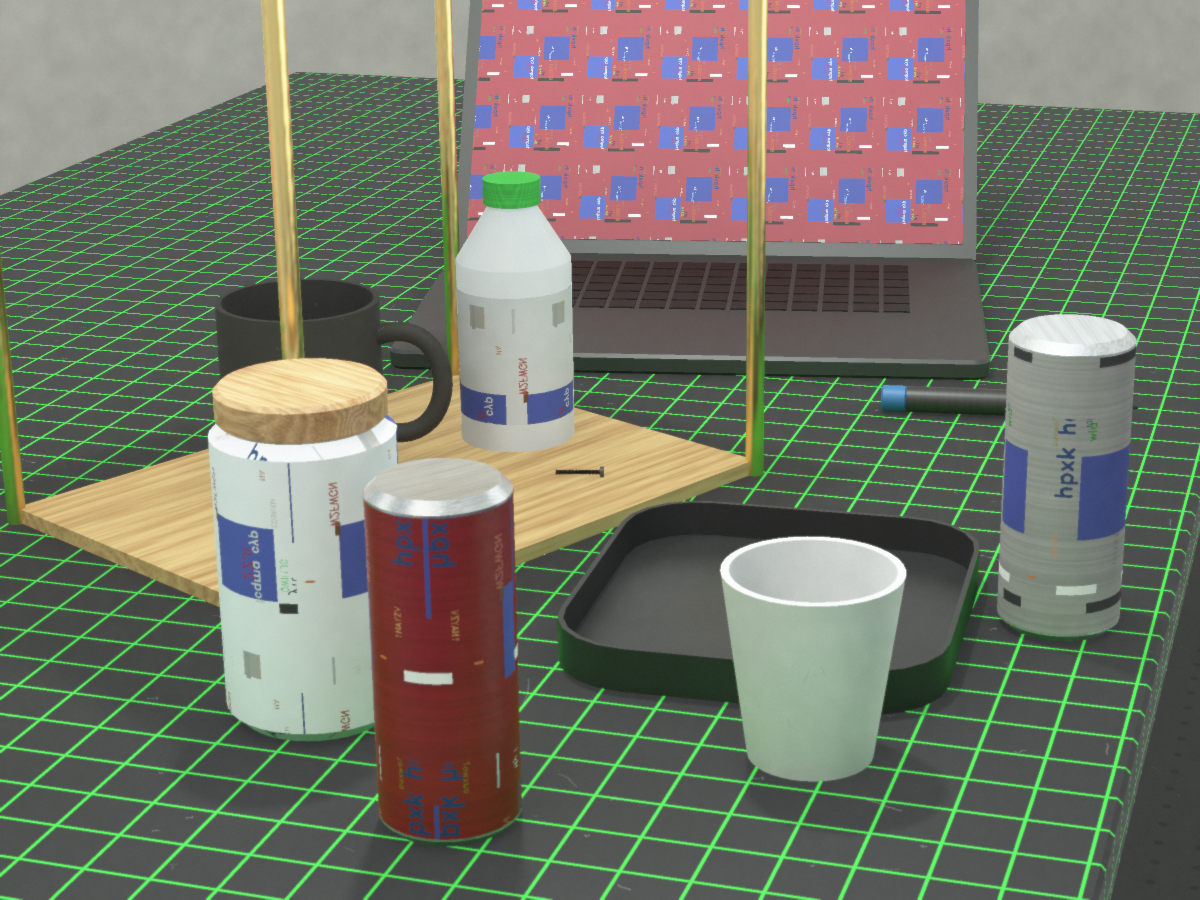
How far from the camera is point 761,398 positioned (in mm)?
1235

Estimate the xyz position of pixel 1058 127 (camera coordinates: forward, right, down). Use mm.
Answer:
(2071, 394, -277)

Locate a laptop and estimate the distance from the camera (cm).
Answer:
(676, 180), 164.6 cm

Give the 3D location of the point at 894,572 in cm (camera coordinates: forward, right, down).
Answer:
(92.4, 11.3, 4.7)

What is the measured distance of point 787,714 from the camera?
91.0cm

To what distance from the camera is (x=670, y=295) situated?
153.5 centimetres

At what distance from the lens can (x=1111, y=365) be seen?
3.283ft

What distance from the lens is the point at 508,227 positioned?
123.9cm

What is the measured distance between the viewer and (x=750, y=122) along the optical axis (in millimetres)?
1188

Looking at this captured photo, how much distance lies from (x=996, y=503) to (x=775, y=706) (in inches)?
12.95

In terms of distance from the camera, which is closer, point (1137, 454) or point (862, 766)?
point (862, 766)

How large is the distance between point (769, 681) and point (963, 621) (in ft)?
0.537

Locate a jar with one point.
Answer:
(297,541)

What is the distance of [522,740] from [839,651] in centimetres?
14.1

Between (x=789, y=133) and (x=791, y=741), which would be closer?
(x=791, y=741)

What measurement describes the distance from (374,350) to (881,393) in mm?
299

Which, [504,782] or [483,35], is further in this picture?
[483,35]

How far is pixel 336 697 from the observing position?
0.950 m

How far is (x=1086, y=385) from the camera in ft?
3.282
